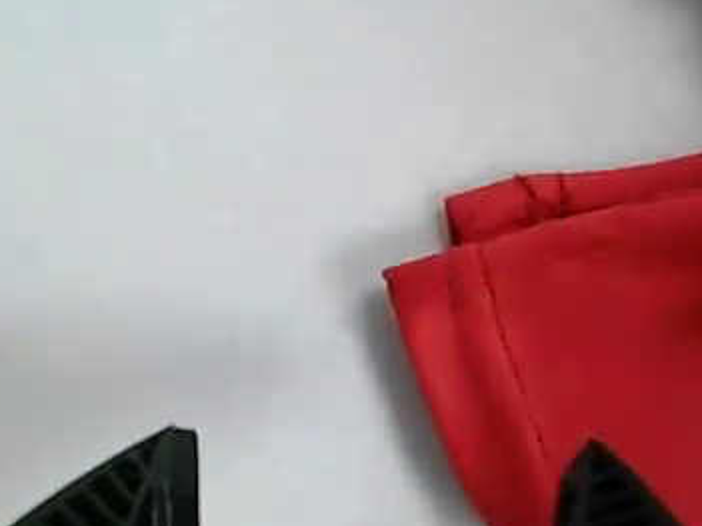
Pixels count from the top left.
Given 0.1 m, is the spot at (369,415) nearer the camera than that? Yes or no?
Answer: no
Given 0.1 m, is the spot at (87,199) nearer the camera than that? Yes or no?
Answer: no
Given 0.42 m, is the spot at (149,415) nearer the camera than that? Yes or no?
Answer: yes
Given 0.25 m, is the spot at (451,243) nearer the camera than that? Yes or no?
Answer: yes
